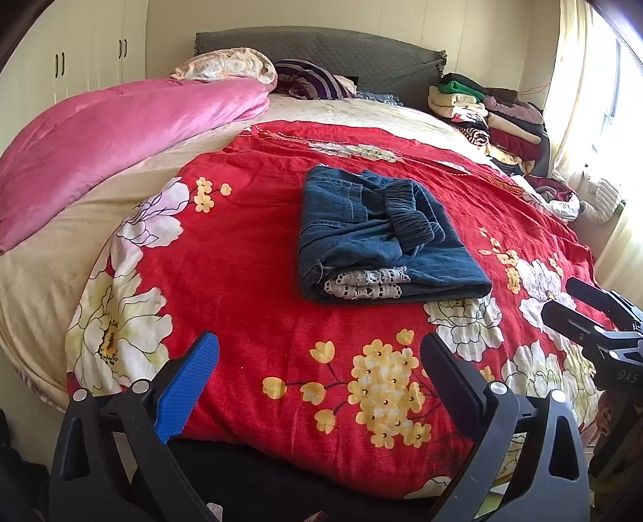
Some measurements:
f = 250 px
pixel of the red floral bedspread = <249, 282>
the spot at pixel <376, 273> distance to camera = 200 mm
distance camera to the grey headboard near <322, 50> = 1462 mm
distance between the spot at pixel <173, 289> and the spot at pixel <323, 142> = 461 mm
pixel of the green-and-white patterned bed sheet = Green-and-white patterned bed sheet not visible
